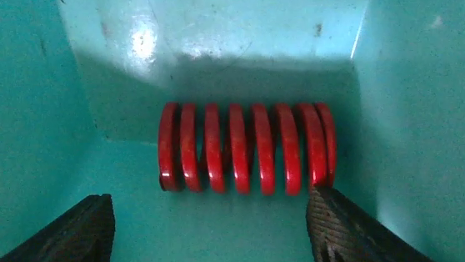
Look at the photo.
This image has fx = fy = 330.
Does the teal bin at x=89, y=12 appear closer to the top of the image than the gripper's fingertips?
Yes.

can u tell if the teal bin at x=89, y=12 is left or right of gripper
From what I can see, left.

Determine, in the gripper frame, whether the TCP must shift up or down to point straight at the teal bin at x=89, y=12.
It's up in the gripper's frame.

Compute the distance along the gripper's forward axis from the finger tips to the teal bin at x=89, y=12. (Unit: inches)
I'd say 1.0 inches.

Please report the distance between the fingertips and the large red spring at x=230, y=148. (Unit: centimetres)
I'd put it at 1.9 centimetres.

